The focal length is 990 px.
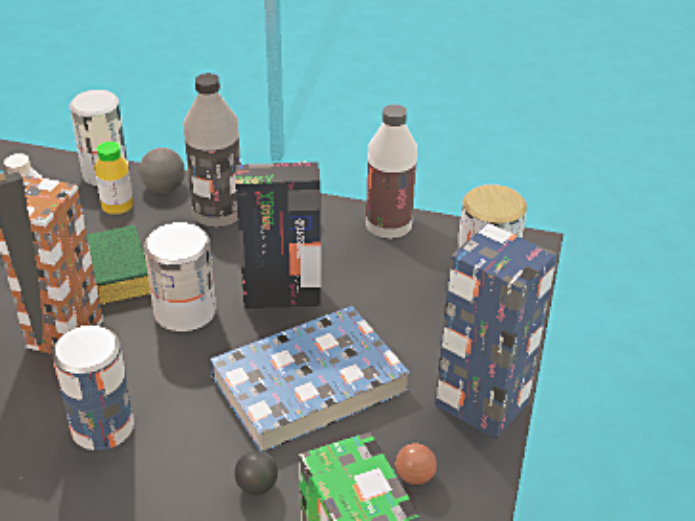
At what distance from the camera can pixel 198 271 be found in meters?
1.10

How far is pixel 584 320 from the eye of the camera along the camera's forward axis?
234.3 cm

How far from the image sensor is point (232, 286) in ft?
3.98

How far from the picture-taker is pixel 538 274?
92.6 cm

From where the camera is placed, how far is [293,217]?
43.30 inches

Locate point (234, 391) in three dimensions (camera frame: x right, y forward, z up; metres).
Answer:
(-0.119, 1.038, -0.138)

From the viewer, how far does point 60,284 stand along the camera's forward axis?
40.97 inches

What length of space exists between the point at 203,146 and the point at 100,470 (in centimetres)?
43.2

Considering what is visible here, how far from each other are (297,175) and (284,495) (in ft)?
1.12

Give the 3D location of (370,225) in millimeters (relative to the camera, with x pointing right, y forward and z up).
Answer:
(29, 1294, 46)

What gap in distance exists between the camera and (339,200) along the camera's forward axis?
135.4cm

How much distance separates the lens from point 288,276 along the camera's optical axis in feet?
3.79
